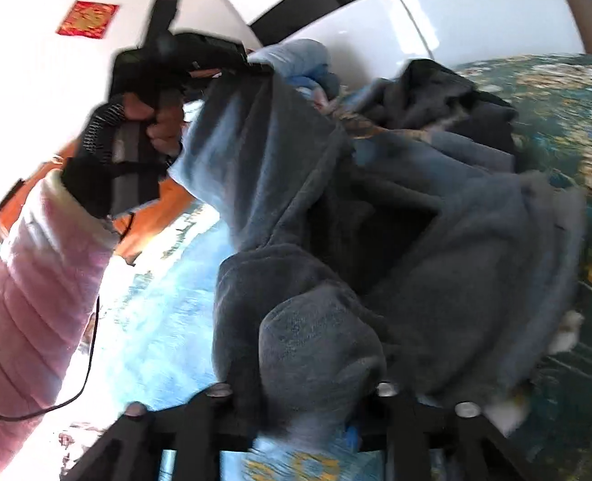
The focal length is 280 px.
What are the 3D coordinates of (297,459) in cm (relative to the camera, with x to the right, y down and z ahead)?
(0.1, 17.5, 17.3)

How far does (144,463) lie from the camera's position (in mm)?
47

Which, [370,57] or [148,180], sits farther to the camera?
[370,57]

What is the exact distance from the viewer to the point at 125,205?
0.20m

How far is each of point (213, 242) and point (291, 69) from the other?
3.074 ft

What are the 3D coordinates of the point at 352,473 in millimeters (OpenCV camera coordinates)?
(41, 164, 143)

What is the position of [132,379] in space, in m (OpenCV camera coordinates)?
(-0.298, 0.243, 0.393)

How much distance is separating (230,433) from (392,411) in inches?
1.88

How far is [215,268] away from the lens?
556mm

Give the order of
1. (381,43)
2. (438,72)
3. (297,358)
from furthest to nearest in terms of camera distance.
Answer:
(381,43), (438,72), (297,358)

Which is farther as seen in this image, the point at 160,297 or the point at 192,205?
the point at 192,205

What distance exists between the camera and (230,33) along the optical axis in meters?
1.64

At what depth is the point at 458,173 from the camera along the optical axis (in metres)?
0.21

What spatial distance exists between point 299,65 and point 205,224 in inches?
35.74

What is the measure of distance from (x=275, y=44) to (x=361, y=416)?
2.25 metres

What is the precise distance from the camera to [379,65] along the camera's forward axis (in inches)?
58.42

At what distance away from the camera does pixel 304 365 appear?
8.8 cm

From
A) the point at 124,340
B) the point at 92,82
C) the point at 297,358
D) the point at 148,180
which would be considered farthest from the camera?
the point at 92,82

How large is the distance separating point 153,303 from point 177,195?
721 millimetres

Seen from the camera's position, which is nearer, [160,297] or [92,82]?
[160,297]

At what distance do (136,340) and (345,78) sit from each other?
6.214 ft

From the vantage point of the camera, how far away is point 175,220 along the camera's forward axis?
1184 mm

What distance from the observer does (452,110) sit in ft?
0.99
